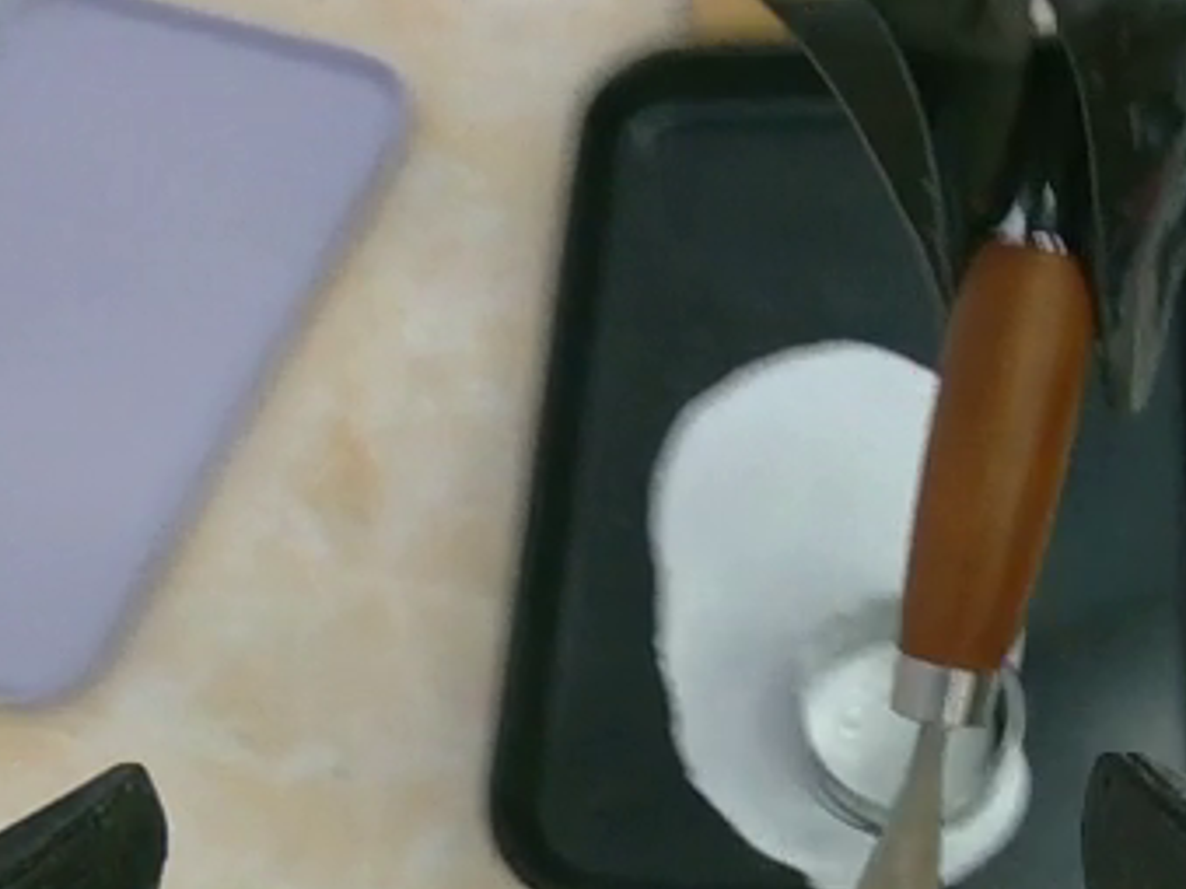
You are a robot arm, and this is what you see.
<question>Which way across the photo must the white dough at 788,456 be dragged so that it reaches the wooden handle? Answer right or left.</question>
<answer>right</answer>
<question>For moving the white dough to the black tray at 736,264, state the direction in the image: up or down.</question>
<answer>up</answer>
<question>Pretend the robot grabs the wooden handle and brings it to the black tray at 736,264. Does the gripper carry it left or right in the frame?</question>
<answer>left</answer>
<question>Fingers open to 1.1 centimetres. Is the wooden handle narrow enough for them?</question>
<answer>no</answer>
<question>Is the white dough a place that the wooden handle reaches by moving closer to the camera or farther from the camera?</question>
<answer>farther</answer>
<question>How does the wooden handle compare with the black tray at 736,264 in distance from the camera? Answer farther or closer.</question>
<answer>closer</answer>
